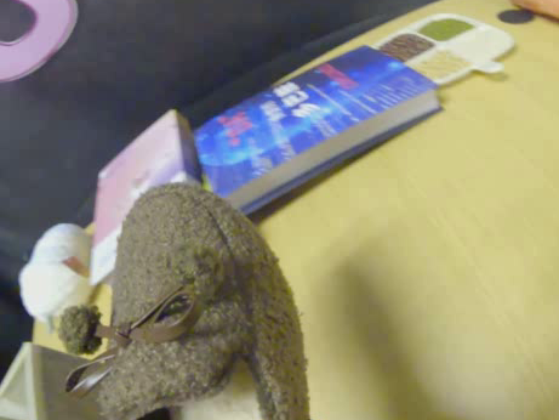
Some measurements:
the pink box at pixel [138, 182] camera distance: 49.1 cm.
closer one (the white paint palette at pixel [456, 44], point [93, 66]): The white paint palette at pixel [456, 44].
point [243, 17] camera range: 67.4 cm.
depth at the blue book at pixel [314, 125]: 42.9 cm.
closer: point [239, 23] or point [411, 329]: Point [411, 329].
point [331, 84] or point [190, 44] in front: Point [331, 84].
